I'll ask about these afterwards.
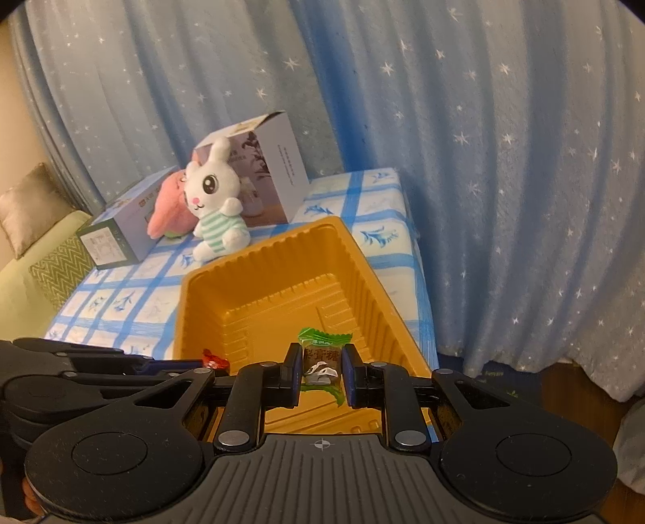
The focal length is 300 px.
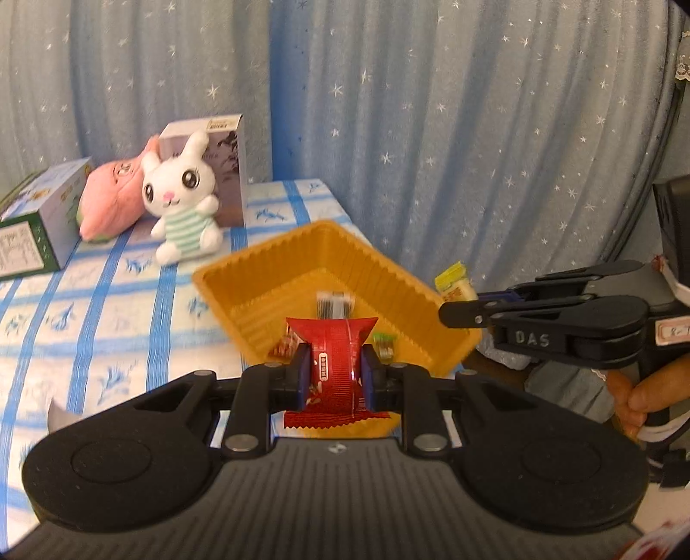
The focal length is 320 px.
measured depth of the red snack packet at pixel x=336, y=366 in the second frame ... 138 mm
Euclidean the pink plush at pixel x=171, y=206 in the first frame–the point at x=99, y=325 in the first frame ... 285 mm
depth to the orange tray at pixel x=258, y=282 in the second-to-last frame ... 383 mm
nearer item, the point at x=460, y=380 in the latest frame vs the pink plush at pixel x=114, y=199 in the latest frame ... The point at x=460, y=380 in the latest frame
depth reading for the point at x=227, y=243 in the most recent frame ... 520 mm
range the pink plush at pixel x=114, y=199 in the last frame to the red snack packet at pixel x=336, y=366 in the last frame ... 528 mm
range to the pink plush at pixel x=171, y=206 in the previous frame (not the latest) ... 558 mm
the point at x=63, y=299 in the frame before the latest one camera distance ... 1011 mm
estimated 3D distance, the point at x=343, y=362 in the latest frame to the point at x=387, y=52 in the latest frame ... 657 mm
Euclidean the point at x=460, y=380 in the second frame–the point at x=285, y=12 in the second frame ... 753 mm
